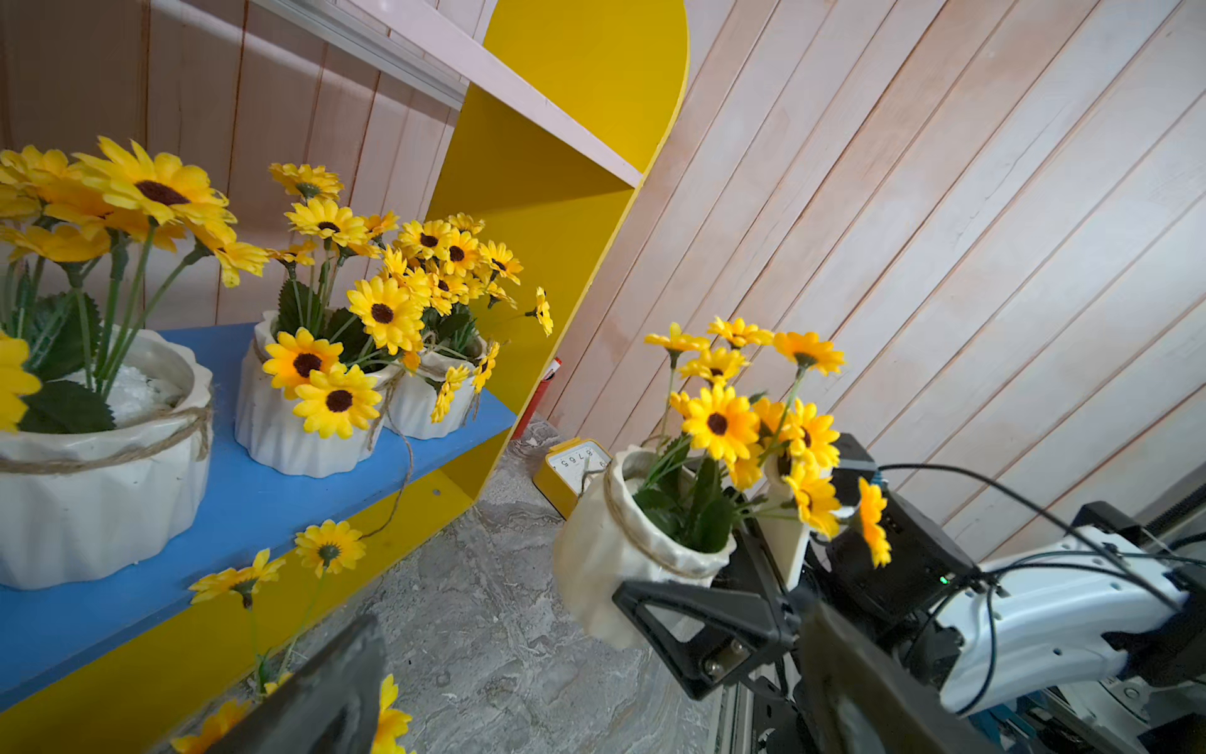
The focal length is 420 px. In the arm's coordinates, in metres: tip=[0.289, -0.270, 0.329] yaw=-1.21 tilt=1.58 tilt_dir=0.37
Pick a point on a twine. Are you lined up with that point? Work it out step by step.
Twine: pixel (609, 480)
Spot straight below the gripper: below the image
Error right in the image ≈ 0.037 m
Error up in the image ≈ 0.133 m
Image right, in the arm's axes = (cos(yaw), sin(yaw)) = (cos(-1.21), sin(-1.21)) = (0.353, -0.936)
Image up, in the arm's axes = (-sin(yaw), cos(yaw)) = (0.936, 0.353)
Move = error right × image right + error up × image up = 0.037 × (0.353, -0.936) + 0.133 × (0.936, 0.353) = (0.138, 0.012) m
Target = tip + move = (0.289, -0.270) + (0.138, 0.012) = (0.427, -0.258) m
Distance to move = √(0.138² + 0.012²) = 0.139 m
Lined up (within 0.02 m)? 0.139 ≥ 0.02, so no
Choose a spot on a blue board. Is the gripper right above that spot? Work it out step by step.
Blue board: pixel (249, 504)
Spot straight below the gripper: below the image
Error right in the image ≈ -0.148 m
Error up in the image ≈ 0.136 m
Image right, in the arm's axes = (cos(yaw), sin(yaw)) = (cos(-1.21), sin(-1.21)) = (0.353, -0.936)
Image up, in the arm's axes = (-sin(yaw), cos(yaw)) = (0.936, 0.353)
Move = error right × image right + error up × image up = -0.148 × (0.353, -0.936) + 0.136 × (0.936, 0.353) = (0.075, 0.187) m
Target = tip + move = (0.289, -0.270) + (0.075, 0.187) = (0.364, -0.083) m
Distance to move = √(0.075² + 0.187²) = 0.201 m
Lined up (within 0.02 m)? 0.201 ≥ 0.02, so no
